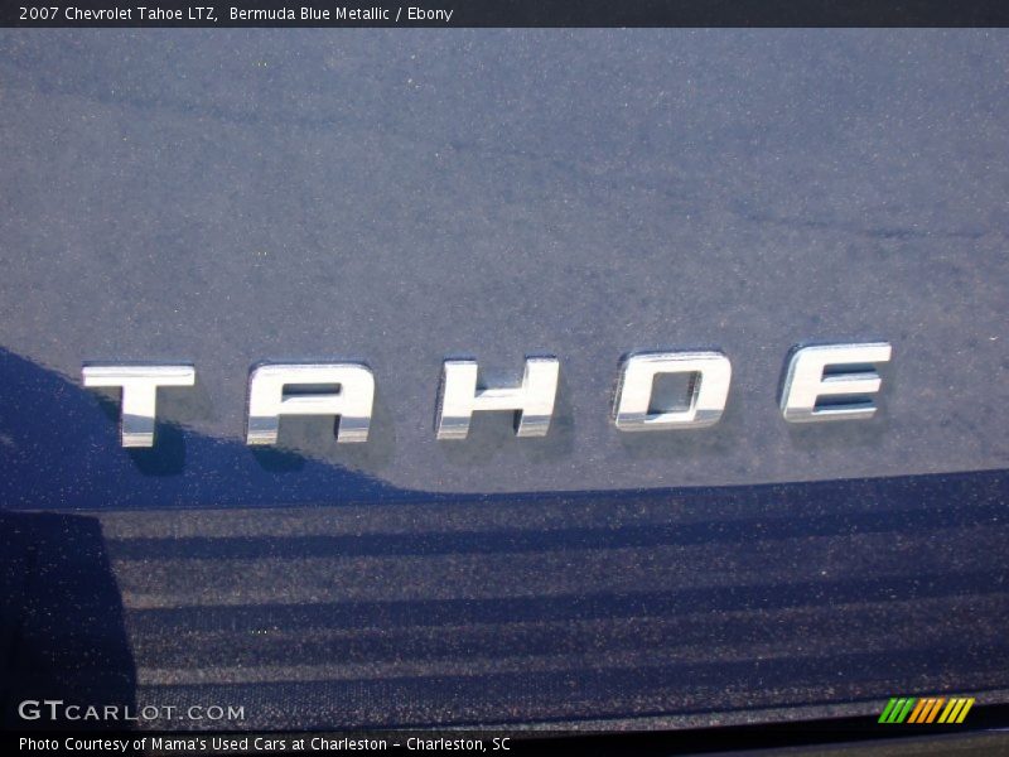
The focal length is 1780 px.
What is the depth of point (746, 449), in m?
0.687
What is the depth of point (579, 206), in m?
0.642
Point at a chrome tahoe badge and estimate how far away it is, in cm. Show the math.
Pixel: (531, 399)
Opposite edges: (83, 380), (878, 386)
Span in the image = sqrt((878 - 83)^2 + (386 - 380)^2) = 795 px
Real span: about 29.5 cm
Depth = focal length * real span / span in the image = 1780 * 29.5 / 795 = 66.1 cm
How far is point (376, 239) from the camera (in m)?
0.636
